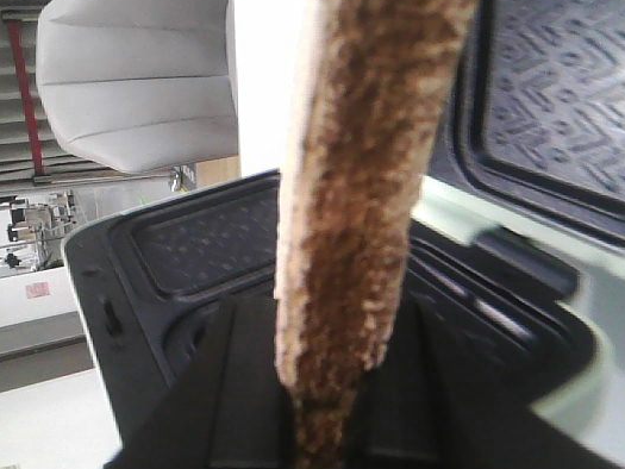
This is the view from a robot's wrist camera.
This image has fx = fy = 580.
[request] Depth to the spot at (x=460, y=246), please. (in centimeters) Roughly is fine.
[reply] 26cm
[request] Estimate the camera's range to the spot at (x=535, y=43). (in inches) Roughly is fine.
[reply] 9in
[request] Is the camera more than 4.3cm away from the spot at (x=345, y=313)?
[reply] Yes
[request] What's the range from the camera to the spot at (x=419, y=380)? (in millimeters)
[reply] 91mm
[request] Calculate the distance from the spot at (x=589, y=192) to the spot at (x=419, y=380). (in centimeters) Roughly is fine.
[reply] 17cm
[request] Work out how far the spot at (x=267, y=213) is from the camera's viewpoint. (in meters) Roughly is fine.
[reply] 0.33m
